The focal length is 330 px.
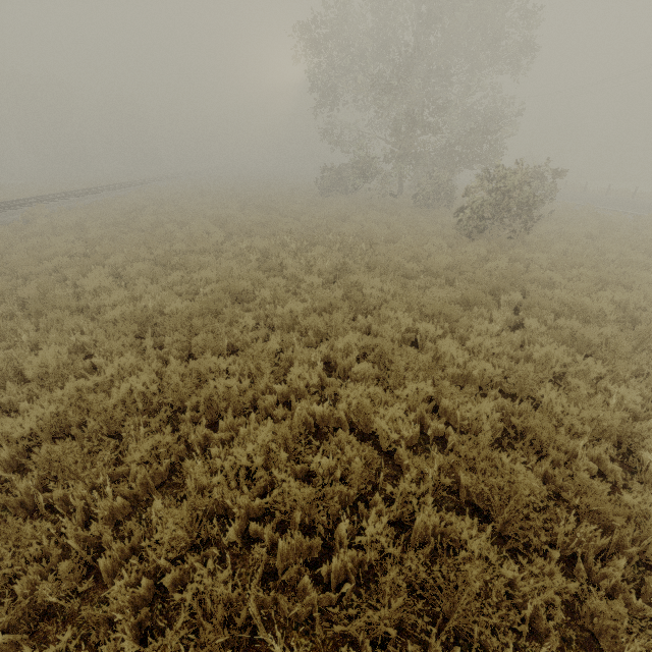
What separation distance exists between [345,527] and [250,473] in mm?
1459

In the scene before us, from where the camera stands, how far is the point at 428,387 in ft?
15.4

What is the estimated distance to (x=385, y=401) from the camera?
198 inches

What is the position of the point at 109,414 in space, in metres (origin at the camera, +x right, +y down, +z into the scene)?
(-2.90, 1.18, 4.37)

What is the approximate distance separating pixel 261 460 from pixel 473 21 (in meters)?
30.4

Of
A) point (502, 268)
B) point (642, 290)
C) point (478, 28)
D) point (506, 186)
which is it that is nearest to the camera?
point (642, 290)

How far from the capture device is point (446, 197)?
21.2 meters

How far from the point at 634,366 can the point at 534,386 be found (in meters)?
2.11

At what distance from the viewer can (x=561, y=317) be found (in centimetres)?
729

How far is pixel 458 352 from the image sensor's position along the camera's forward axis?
5.45 m

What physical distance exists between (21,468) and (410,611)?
481 cm

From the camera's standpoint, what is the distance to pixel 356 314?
7.89 meters

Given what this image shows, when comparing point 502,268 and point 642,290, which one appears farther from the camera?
point 502,268

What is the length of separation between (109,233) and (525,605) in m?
17.2

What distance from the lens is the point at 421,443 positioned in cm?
453

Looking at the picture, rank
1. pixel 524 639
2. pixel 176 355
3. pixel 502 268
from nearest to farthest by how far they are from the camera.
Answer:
pixel 524 639 < pixel 176 355 < pixel 502 268

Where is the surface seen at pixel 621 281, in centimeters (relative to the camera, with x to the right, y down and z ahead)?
(857, -128, 945)

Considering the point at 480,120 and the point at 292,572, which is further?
the point at 480,120

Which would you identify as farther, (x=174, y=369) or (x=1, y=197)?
(x=1, y=197)

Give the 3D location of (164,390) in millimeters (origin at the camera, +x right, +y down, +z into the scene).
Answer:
(-2413, 967, 4871)

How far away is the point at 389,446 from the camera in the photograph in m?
4.48

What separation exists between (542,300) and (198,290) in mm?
8557
